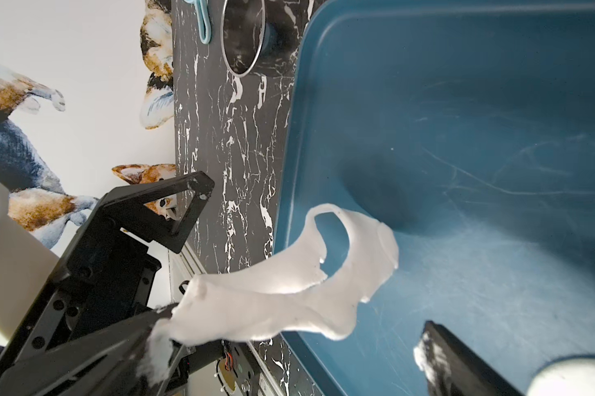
The blue tray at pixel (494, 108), left or right of the fingertips, and how much? (in cm) Tell me briefly. Looks like 8.9cm to the right.
How far does the blue tray lie from the point of view of this shot? (in cm) Tell me briefly. 12.3cm from the camera.
As viewed from the wrist camera, by how much is the blue tray above or below the gripper's line? (in cm) Tell me briefly. Approximately 6.1cm up.
